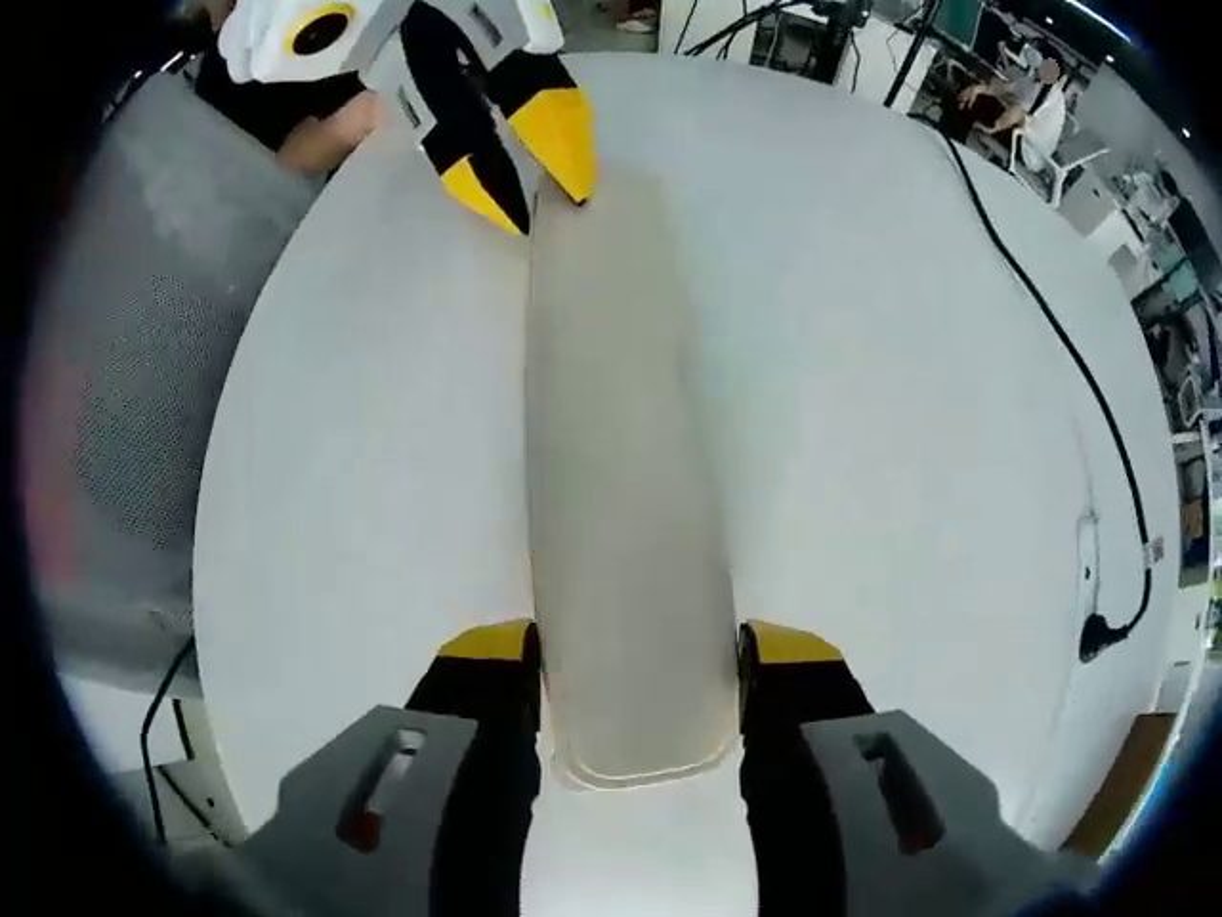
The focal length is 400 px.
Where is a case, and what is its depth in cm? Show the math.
Location: (631, 440)
Opposite edges: (528, 483), (714, 460)
Size in pixels = sqrt((714 - 528)^2 + (483 - 460)^2) = 187 px
Actual size: about 5.7 cm
Depth = focal length * actual size / size in pixels = 400 * 5.7 / 187 = 12.2 cm
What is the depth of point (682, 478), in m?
0.120
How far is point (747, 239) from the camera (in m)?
0.177
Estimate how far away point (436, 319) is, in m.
0.163
